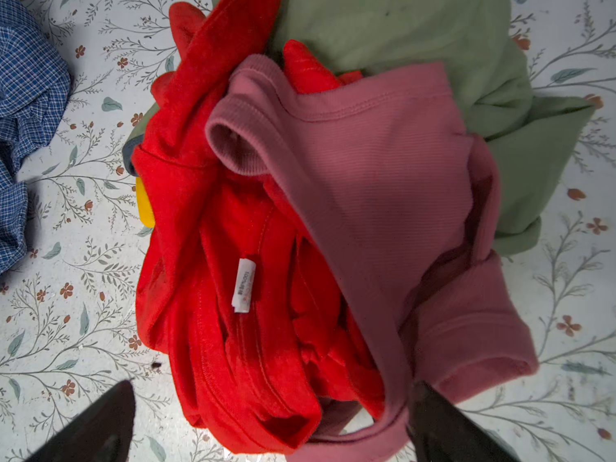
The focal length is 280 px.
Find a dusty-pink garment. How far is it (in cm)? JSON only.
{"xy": [381, 169], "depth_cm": 14.6}
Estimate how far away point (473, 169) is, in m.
0.17
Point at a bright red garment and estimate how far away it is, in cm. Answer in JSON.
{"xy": [258, 363], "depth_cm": 14.8}
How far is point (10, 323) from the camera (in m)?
0.32
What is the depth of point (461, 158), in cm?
15.1
